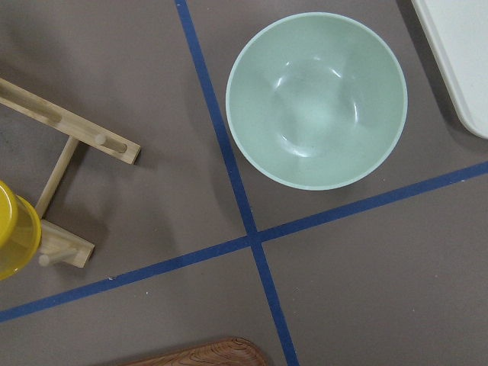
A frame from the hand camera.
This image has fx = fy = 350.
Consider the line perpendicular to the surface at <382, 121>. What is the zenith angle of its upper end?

61 deg

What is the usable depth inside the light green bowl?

1.8 inches

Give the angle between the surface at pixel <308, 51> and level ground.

60 deg

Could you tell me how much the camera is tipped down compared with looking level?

86 deg

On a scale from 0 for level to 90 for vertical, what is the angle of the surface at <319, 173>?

62 deg

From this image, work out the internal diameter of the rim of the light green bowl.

4.9 inches

